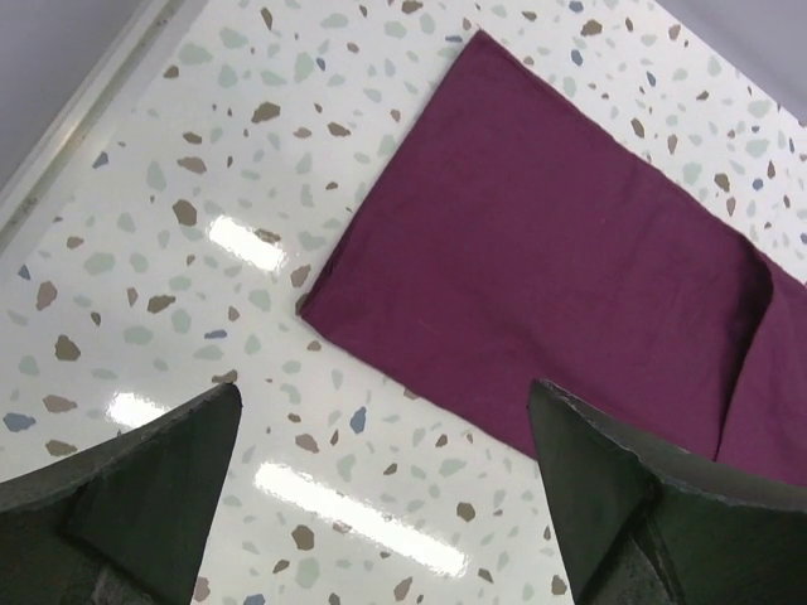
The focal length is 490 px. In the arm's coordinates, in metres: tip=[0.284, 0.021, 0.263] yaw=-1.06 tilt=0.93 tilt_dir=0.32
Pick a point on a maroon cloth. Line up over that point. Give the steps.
Maroon cloth: at (517, 251)
Where the gripper would land: (318, 355)
Error right in the picture ≈ 0.175 m
Error up in the picture ≈ 0.093 m
Picture right, in the arm's axes = (cos(yaw), sin(yaw)) = (cos(-1.06), sin(-1.06)) = (0.489, -0.872)
Picture up, in the arm's axes = (-sin(yaw), cos(yaw)) = (0.872, 0.489)
Move = error right × picture right + error up × picture up = 0.175 × (0.489, -0.872) + 0.093 × (0.872, 0.489) = (0.167, -0.107) m
Goal = tip + move = (0.284, 0.021) + (0.167, -0.107) = (0.451, -0.086) m
Length of the move = √(0.167² + (-0.107)²) = 0.198 m
Lined up before moving (within 0.02 m)? 0.198 ≥ 0.02, so no
